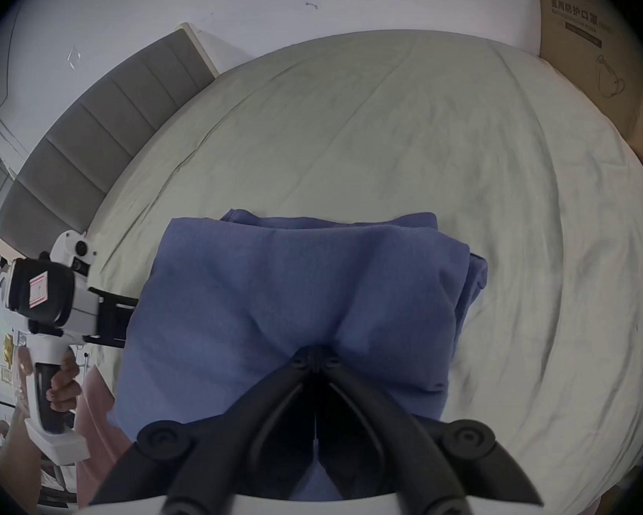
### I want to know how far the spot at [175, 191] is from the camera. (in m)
0.255m

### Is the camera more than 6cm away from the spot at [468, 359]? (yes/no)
yes

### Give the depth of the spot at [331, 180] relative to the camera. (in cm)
17.5cm

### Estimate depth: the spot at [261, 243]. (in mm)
126mm

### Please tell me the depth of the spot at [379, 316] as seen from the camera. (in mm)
98mm

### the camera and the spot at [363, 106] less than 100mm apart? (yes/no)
no

